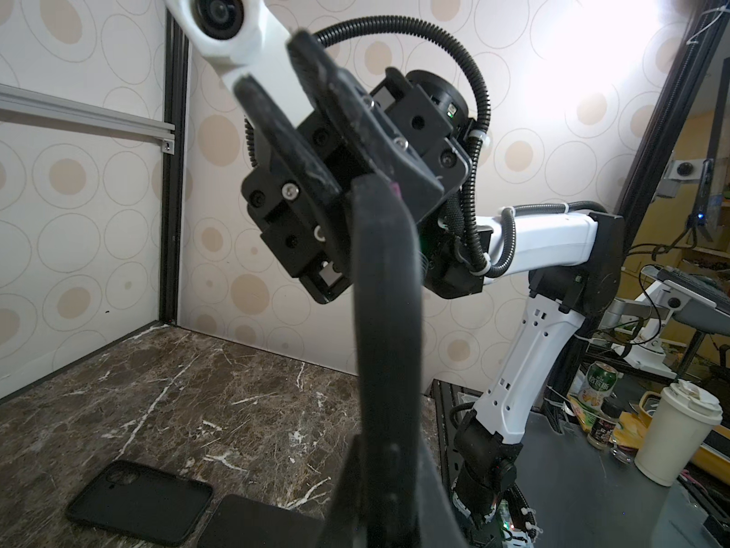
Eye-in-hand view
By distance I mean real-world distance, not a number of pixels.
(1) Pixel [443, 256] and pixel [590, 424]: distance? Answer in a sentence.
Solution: The actual distance between pixel [443, 256] and pixel [590, 424] is close to 30.5 in.
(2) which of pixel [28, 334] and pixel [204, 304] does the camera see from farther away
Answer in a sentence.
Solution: Comparing pixel [28, 334] with pixel [204, 304], the object at greater depth is pixel [204, 304].
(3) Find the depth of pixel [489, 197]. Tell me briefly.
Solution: Pixel [489, 197] has a depth from the camera of 26.2 in.
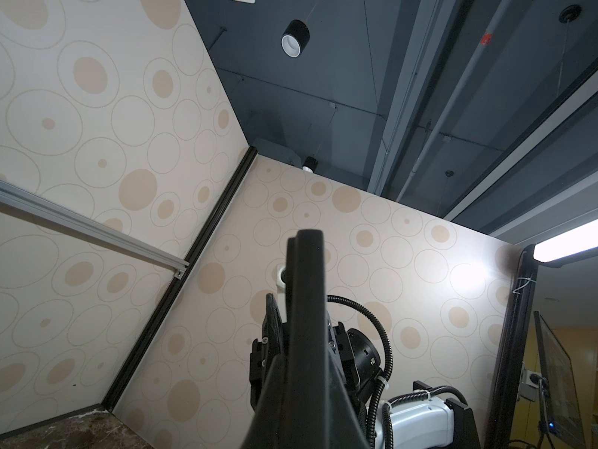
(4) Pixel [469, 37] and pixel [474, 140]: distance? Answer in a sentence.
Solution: The actual distance between pixel [469, 37] and pixel [474, 140] is close to 41.7 in.
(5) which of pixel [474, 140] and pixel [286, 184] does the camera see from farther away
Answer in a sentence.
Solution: Comparing pixel [474, 140] with pixel [286, 184], the object at greater depth is pixel [474, 140].
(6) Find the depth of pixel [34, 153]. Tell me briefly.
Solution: Pixel [34, 153] has a depth from the camera of 17.3 in.
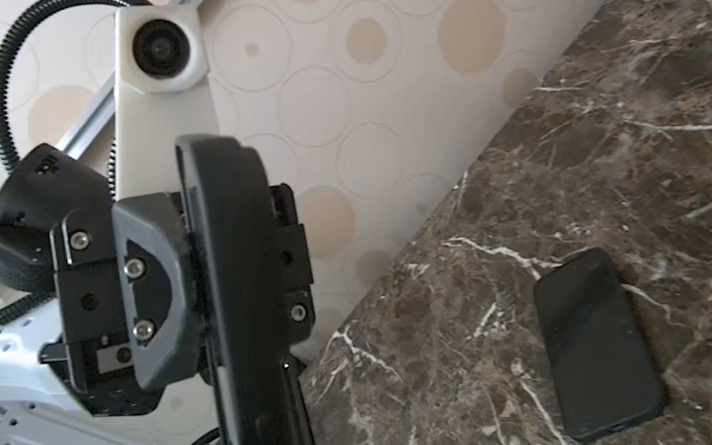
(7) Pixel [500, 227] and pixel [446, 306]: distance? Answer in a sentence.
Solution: The actual distance between pixel [500, 227] and pixel [446, 306] is close to 4.1 in.
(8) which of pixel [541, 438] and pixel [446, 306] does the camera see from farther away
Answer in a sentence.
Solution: Comparing pixel [541, 438] with pixel [446, 306], the object at greater depth is pixel [446, 306].
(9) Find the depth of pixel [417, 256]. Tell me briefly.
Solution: Pixel [417, 256] has a depth from the camera of 28.4 in.
